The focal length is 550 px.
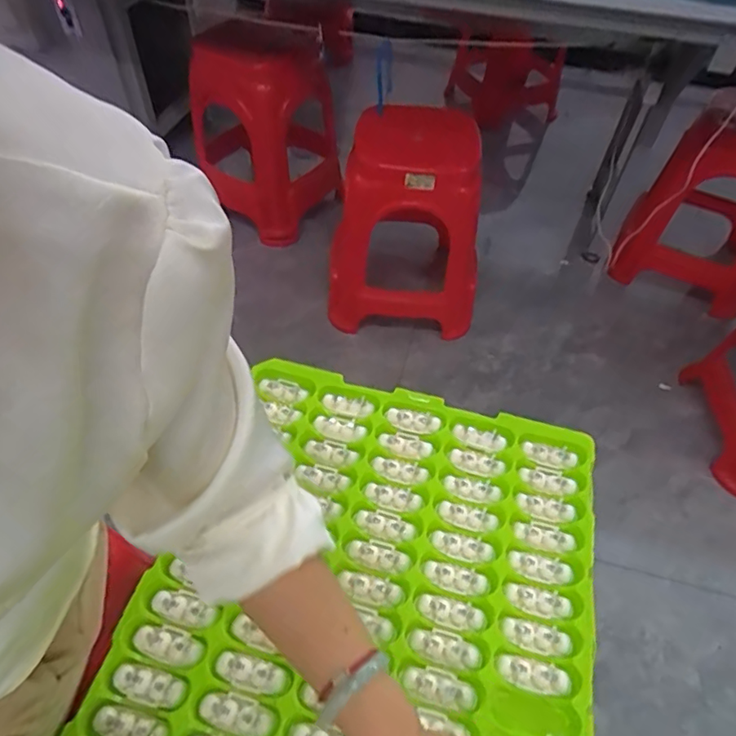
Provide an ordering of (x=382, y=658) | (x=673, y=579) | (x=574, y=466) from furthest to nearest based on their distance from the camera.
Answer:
(x=673, y=579)
(x=574, y=466)
(x=382, y=658)

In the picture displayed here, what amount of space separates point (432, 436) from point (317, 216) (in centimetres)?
149.9

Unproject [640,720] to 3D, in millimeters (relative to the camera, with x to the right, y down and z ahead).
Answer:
(466, 605, 940)

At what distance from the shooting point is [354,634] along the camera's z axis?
1.236 feet

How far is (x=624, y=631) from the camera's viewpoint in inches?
40.71

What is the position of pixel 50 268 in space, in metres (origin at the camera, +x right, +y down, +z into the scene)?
(-0.111, -0.035, 0.191)

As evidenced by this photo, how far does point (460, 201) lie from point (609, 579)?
0.83m

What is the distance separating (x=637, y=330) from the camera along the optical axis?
162.7 centimetres

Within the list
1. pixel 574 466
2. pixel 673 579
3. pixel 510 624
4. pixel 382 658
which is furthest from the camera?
pixel 673 579

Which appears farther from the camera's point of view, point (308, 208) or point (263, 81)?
point (308, 208)

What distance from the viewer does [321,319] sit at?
1.50 metres

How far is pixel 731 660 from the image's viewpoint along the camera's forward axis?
100.9 centimetres

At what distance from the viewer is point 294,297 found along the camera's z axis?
152.6 centimetres

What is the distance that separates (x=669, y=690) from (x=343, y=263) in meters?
1.10

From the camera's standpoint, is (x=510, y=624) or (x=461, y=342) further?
(x=461, y=342)

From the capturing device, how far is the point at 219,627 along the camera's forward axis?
472 millimetres

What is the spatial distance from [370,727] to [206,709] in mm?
161

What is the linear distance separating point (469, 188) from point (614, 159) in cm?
65.2

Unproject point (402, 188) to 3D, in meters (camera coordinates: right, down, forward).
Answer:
(0.075, -0.387, 1.179)

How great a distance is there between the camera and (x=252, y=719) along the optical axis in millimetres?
436

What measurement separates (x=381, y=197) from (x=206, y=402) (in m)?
1.00

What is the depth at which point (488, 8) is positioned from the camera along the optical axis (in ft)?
3.59

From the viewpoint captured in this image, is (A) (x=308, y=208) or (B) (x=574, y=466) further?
(A) (x=308, y=208)
